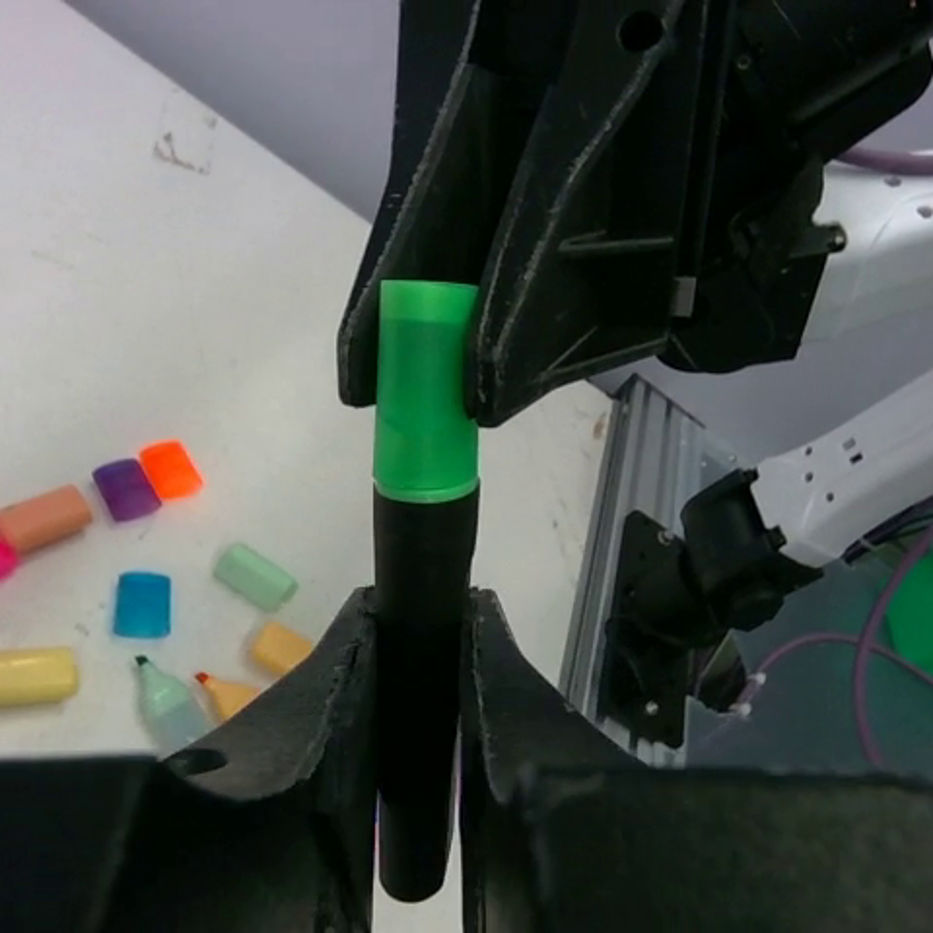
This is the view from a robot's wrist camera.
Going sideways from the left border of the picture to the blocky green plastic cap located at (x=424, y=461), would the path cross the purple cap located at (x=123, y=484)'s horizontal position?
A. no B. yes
B
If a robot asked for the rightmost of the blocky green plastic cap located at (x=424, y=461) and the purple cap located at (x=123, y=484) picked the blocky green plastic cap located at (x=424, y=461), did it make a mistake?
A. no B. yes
A
